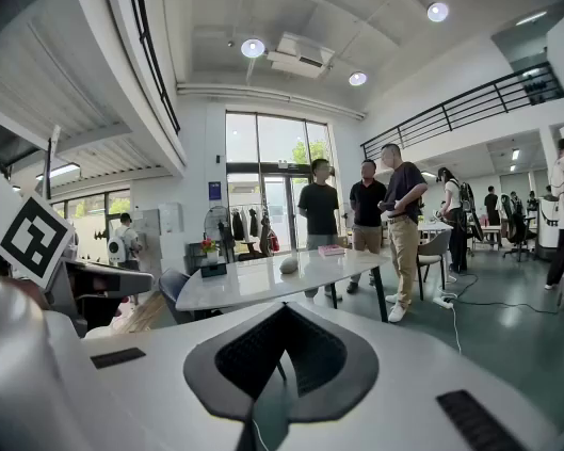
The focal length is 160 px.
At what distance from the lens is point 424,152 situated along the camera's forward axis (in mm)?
3192

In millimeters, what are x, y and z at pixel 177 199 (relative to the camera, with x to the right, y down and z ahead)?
(-2357, -566, 3276)

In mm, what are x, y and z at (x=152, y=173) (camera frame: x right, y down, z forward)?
(-2903, -1151, 2993)

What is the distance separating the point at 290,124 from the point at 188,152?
3172 mm

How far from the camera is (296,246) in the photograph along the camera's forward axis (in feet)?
14.866

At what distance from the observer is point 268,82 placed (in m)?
3.837

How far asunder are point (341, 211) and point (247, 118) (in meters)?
4.005

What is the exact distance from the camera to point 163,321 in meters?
1.617

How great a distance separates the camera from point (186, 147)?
3.342m

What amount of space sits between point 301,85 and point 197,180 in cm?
439.7

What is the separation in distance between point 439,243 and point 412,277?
501mm

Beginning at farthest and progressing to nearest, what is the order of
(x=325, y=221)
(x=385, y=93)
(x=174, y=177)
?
1. (x=385, y=93)
2. (x=174, y=177)
3. (x=325, y=221)

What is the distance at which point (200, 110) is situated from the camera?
135.76 inches

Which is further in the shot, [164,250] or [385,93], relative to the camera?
[385,93]

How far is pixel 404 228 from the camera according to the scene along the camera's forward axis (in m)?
1.258

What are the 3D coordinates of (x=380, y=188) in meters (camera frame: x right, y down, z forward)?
(1.252, -0.477, 1.825)

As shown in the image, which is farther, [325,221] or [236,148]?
[236,148]

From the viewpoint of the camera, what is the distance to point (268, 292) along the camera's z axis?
619 mm

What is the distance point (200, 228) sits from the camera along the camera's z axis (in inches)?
136.21

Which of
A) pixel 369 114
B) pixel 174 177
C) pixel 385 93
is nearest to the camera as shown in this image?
pixel 174 177

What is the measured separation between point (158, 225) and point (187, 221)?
635 millimetres

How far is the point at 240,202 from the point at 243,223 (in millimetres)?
729

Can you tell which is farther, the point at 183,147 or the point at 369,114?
the point at 369,114
